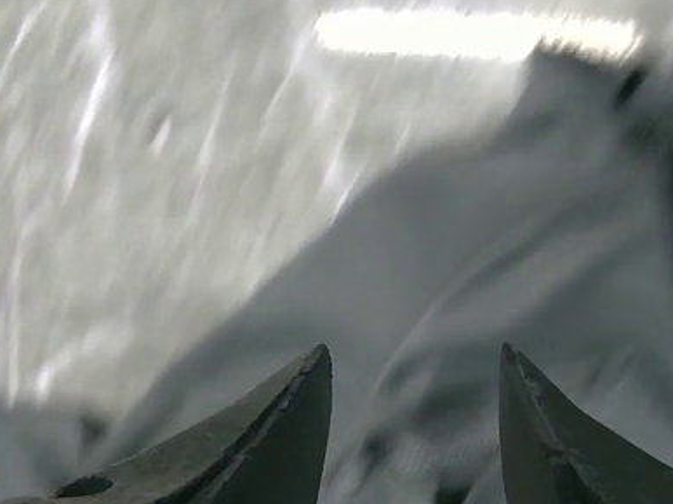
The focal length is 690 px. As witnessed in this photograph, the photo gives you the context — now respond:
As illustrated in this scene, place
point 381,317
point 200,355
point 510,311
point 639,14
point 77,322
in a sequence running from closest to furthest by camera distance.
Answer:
point 639,14 → point 510,311 → point 381,317 → point 200,355 → point 77,322

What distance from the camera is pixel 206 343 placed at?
33.2cm

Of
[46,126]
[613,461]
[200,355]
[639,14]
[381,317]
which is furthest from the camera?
[46,126]

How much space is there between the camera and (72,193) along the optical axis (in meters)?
0.361

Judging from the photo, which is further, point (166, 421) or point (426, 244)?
point (166, 421)

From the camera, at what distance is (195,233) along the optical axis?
31.8cm

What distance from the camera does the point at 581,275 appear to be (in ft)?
0.717

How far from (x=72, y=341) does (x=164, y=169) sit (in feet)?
0.431

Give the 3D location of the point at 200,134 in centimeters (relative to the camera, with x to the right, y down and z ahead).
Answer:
(-5.6, -4.9, 30.2)

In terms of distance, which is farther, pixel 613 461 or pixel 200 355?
pixel 200 355

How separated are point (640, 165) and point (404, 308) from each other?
0.104 m

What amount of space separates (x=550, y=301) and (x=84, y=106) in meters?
0.236

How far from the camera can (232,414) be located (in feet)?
0.347

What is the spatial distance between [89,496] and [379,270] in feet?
0.645

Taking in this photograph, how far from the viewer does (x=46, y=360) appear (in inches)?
16.24

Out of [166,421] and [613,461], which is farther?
[166,421]

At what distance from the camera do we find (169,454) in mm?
90

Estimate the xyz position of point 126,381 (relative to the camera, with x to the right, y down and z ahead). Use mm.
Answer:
(-109, 68, 375)

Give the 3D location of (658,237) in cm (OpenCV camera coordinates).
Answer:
(10.0, -0.5, 20.2)

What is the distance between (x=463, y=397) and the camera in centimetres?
25.6

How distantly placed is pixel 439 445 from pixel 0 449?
329 mm

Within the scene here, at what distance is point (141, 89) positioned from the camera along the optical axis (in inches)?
12.42

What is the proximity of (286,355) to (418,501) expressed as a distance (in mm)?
84
